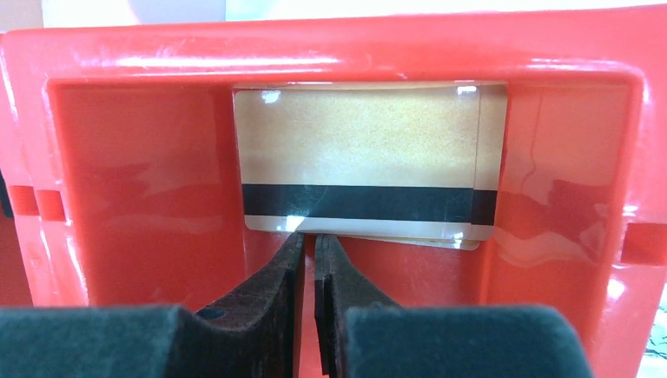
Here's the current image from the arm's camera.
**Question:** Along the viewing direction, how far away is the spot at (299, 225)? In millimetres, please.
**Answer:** About 147 mm.

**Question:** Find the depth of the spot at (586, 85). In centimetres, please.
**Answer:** About 7 cm.

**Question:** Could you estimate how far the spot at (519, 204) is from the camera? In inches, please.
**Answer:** About 4 in.

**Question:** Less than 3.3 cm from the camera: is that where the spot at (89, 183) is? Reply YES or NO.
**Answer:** NO.

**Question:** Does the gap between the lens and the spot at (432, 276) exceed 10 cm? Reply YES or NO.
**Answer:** YES.

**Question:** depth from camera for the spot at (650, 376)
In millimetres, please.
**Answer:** About 142 mm.

